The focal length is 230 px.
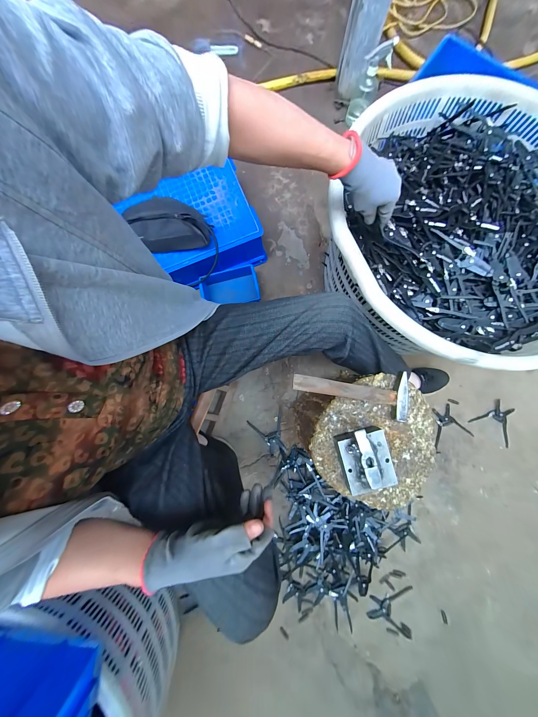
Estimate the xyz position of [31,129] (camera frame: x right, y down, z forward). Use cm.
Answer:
(-13.5, -13.0, 12.8)

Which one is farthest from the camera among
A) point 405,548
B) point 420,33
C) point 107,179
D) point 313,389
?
point 420,33

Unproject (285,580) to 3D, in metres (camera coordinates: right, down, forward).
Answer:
(0.049, 0.647, 0.657)

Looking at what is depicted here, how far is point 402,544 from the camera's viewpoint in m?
0.68

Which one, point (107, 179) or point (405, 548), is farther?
point (405, 548)

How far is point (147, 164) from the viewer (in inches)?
7.74

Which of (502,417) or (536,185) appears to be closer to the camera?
(536,185)

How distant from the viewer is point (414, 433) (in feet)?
1.38

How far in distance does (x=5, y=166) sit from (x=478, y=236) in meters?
0.75

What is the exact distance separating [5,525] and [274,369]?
2.077 feet

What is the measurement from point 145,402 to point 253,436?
1.603 feet

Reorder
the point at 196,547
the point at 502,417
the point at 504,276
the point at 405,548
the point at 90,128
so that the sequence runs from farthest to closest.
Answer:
the point at 502,417, the point at 405,548, the point at 504,276, the point at 196,547, the point at 90,128

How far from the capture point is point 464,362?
42.2cm

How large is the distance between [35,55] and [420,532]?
107.5cm

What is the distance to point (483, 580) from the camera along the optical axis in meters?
0.67

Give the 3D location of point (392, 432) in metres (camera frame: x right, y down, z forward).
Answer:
(0.232, 0.139, 0.422)

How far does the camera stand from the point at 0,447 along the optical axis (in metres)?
0.17

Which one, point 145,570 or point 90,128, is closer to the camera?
point 90,128

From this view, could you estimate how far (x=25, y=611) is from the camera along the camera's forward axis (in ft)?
1.32

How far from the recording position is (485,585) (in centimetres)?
66.3

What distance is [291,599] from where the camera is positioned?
0.65 meters

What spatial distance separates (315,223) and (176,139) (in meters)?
0.71

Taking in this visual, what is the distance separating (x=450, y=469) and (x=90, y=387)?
0.95 metres
